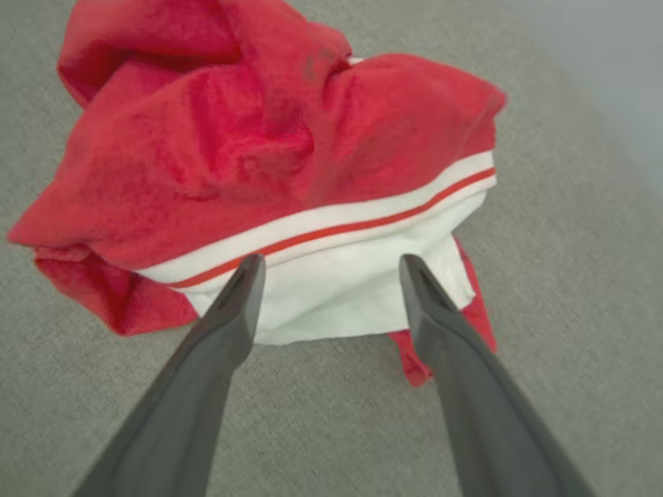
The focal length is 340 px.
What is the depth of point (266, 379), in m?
0.169
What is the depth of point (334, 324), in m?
0.155
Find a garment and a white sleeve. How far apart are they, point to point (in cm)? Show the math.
Garment: at (246, 139), depth ≈ 11.5 cm
White sleeve: at (335, 297), depth ≈ 14.0 cm
Gap across the image ≈ 6.6 cm
Depth gap = 14.0 - 11.5 = 2.5 cm
Distance = sqrt(gap across the image^2 + depth gap^2) = sqrt(6.6^2 + 2.5^2) = 7.1 cm
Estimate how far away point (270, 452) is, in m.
0.165
